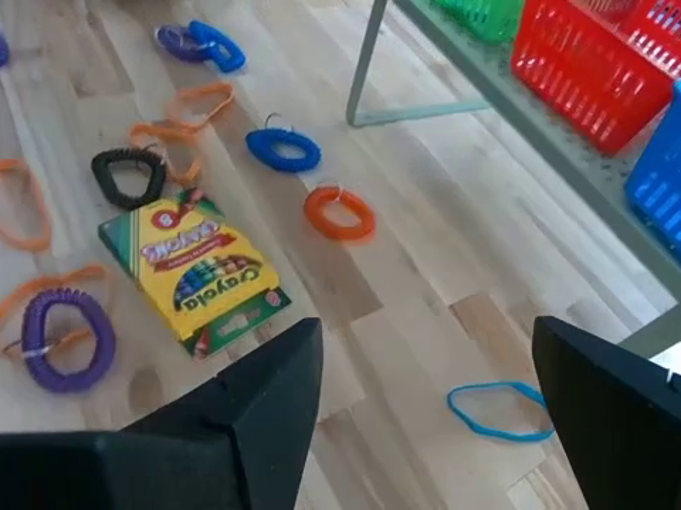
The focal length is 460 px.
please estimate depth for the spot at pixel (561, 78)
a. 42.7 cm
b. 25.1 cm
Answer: b. 25.1 cm
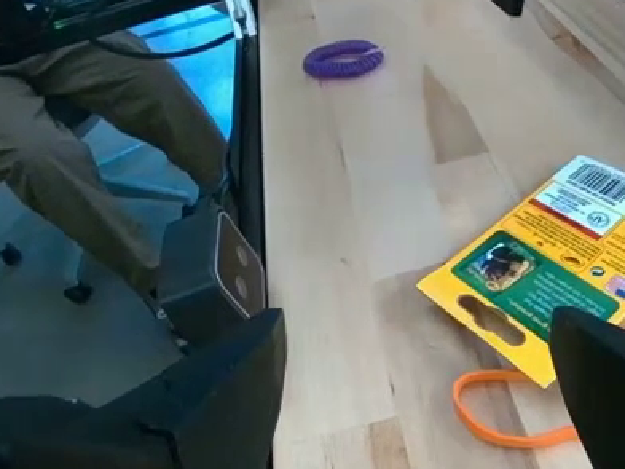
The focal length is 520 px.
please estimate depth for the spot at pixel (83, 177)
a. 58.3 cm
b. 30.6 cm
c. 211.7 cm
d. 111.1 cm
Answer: d. 111.1 cm
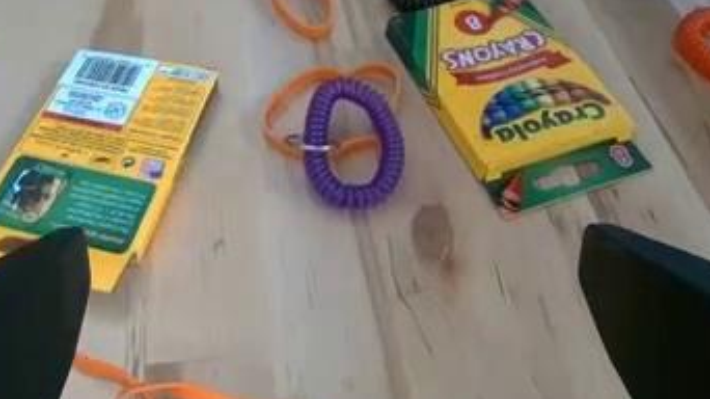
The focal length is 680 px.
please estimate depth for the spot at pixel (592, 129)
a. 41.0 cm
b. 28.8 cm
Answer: b. 28.8 cm
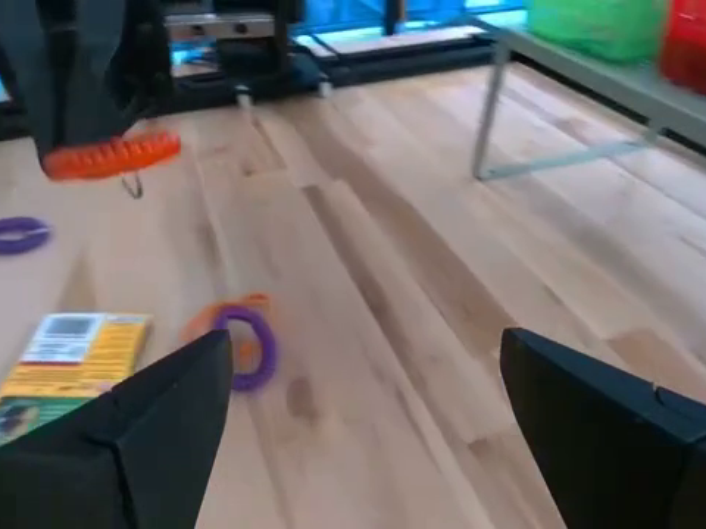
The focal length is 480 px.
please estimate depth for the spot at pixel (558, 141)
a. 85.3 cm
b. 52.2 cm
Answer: b. 52.2 cm
